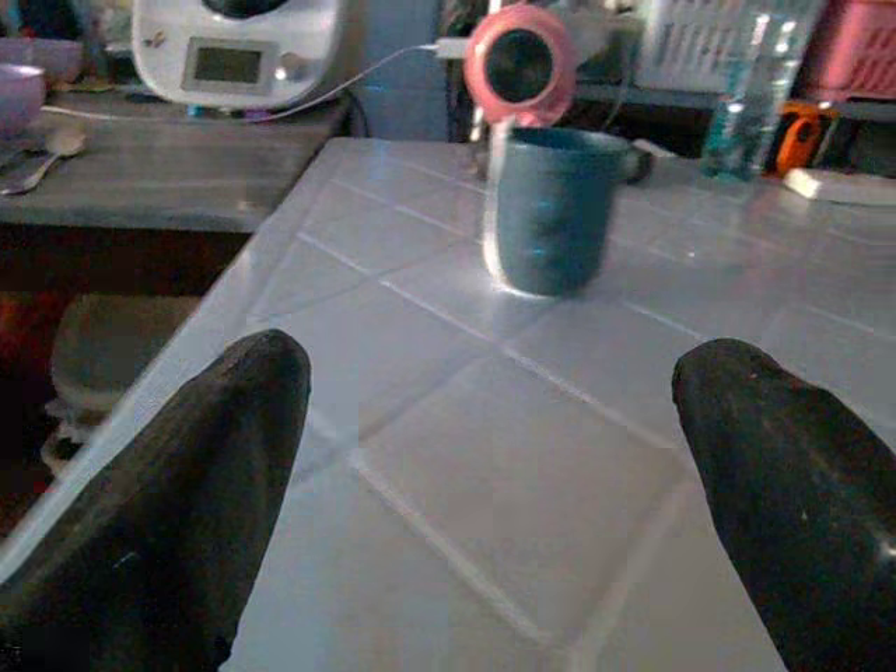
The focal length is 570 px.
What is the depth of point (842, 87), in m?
0.682
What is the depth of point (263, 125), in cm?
76.8
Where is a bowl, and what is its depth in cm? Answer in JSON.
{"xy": [60, 56], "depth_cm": 90.2}
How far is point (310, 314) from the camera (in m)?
0.310
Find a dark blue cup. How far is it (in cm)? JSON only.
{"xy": [542, 185], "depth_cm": 28.4}
